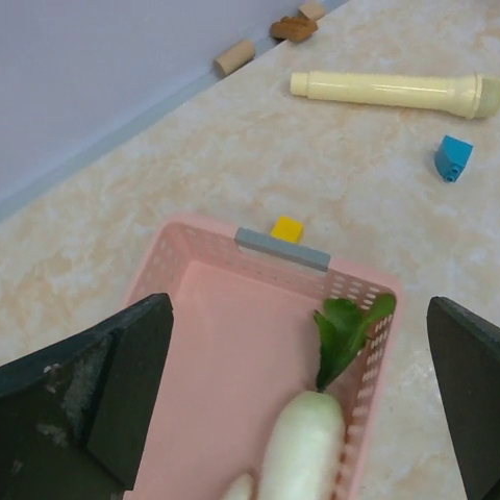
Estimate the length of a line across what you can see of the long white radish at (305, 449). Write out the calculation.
Real size ~ 5.7 cm
Endpoints: (268, 442), (340, 456)
Apparent size = sqrt((340 - 268)**2 + (456 - 442)**2) = 73 px
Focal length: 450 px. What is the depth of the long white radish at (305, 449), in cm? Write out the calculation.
Depth = focal length * real size / apparent size = 450 * 5.7 / 73 = 35.1 cm
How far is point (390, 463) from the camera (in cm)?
38.3
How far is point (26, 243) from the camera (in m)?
0.459
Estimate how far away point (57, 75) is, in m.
0.422
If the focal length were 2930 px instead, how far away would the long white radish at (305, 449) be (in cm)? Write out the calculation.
Depth = focal length * real size / apparent size = 2930 * 5.7 / 73 = 228.8 cm
